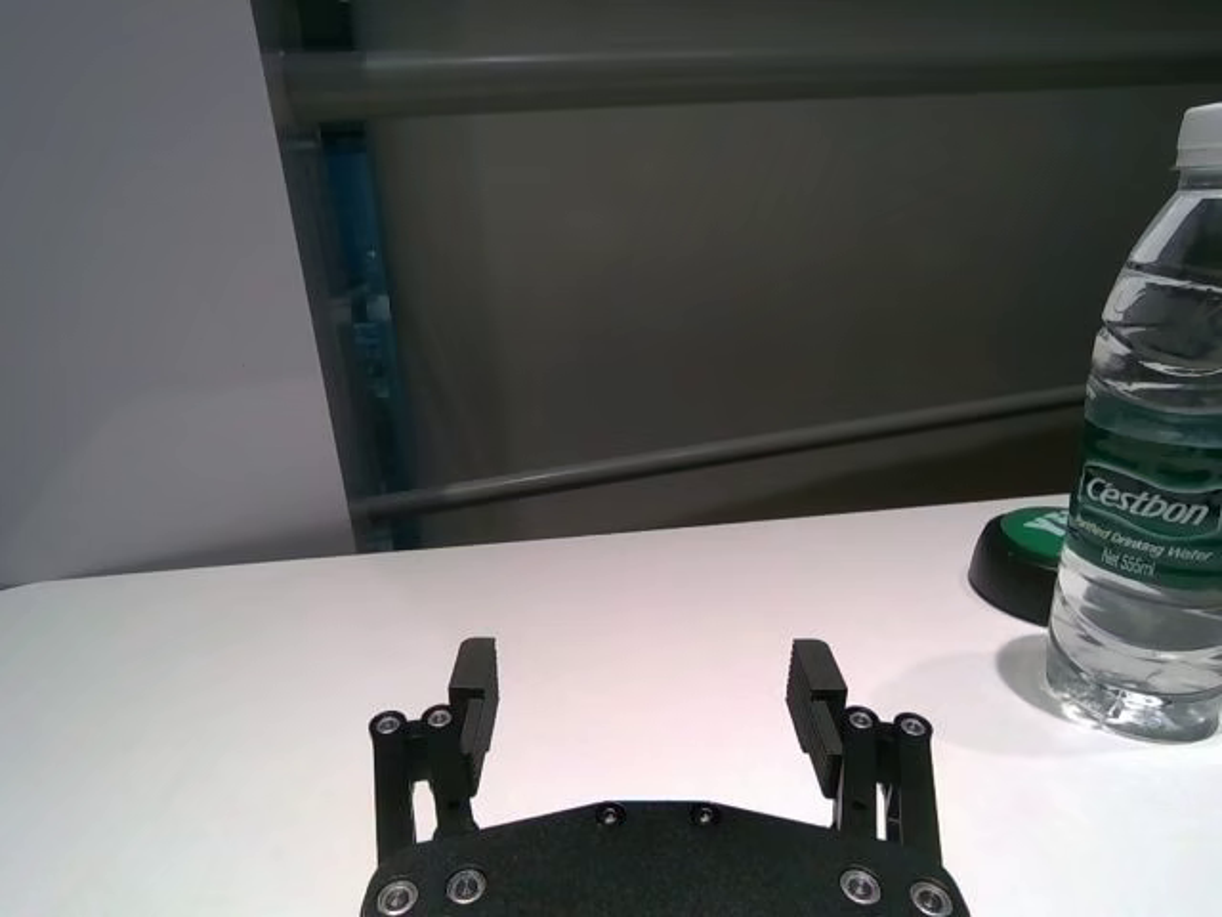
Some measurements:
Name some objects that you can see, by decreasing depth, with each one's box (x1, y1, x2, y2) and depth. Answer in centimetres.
- black and green button: [968, 506, 1067, 625]; 38.5 cm
- clear plastic water bottle: [1048, 103, 1222, 741]; 27.8 cm

